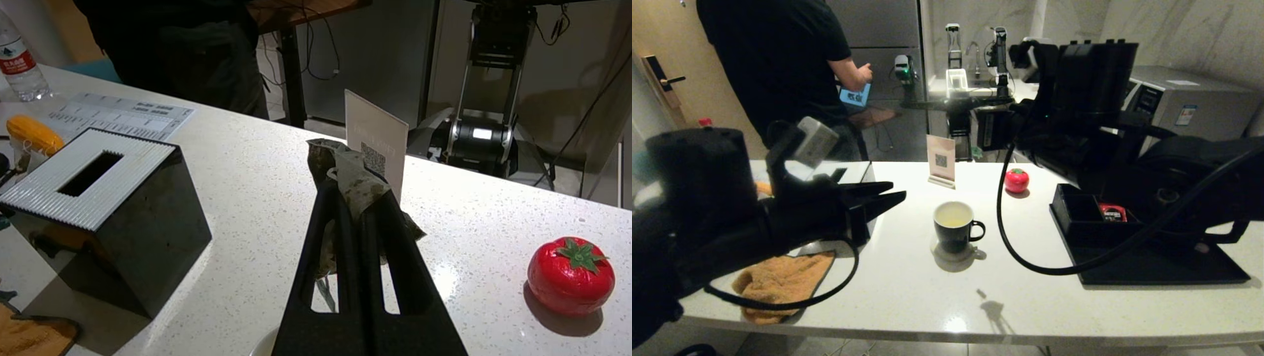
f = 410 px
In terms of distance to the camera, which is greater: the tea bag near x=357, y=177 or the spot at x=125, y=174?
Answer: The spot at x=125, y=174.
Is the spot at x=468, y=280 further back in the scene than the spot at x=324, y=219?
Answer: Yes.
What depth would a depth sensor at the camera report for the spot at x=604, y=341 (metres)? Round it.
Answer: 0.40m.
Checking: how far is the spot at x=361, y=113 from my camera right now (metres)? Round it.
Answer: 0.49m.
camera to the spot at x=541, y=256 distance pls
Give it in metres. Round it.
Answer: 0.42m.
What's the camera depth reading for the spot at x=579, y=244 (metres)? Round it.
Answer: 0.42m.
